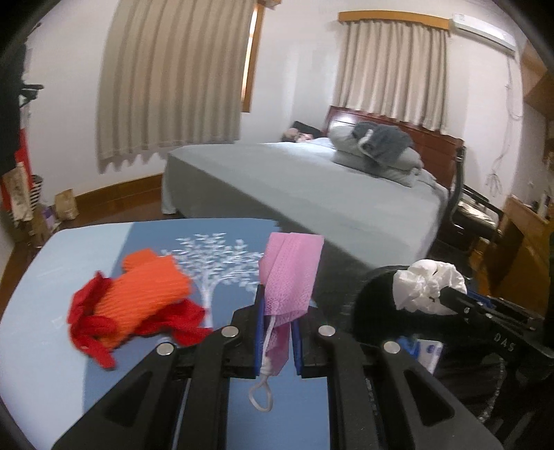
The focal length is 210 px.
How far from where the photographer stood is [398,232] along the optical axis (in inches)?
23.41

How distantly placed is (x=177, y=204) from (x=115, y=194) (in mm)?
817

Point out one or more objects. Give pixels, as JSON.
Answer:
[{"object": "pink pleated face mask", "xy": [289, 273]}, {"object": "bench", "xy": [41, 263]}]

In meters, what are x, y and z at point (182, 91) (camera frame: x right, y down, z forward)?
(-0.890, -1.367, 1.522)

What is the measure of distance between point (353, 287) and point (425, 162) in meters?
2.23

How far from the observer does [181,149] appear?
1.38 meters

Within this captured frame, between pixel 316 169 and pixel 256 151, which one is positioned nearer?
pixel 316 169

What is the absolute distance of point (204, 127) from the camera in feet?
6.16

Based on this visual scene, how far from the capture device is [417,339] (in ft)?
1.03

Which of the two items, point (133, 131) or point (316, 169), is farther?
point (133, 131)

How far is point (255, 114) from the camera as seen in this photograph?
231.8 cm

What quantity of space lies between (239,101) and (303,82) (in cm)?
122.1

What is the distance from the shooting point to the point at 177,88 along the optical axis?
147.5 cm

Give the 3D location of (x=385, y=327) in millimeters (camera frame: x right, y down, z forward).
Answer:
(204, 173, 332)

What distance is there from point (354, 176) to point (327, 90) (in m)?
2.00

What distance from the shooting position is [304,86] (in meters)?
2.53

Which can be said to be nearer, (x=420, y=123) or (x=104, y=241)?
(x=104, y=241)

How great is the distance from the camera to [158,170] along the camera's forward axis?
1829 millimetres
